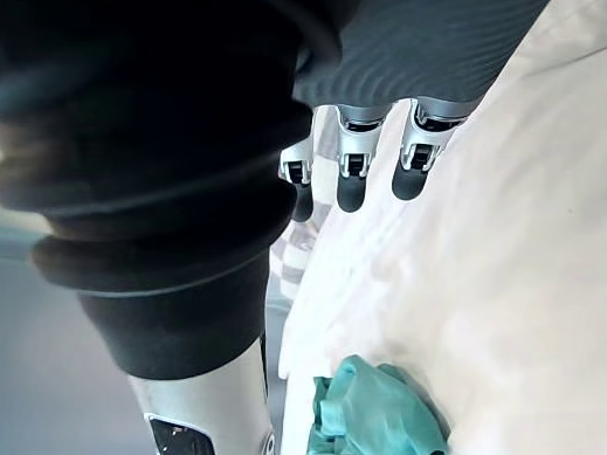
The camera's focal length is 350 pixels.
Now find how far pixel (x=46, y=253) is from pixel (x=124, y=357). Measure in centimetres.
2.6 centimetres.
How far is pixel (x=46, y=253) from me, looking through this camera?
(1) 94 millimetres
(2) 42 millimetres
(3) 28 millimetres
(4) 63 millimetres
4
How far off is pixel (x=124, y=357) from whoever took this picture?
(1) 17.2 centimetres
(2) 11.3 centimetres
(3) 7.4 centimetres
3
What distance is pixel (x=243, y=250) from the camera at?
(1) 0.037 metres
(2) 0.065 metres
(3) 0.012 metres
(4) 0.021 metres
2
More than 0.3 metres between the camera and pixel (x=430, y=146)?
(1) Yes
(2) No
2
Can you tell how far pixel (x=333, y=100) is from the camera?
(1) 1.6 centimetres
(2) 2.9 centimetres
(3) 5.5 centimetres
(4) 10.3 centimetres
4
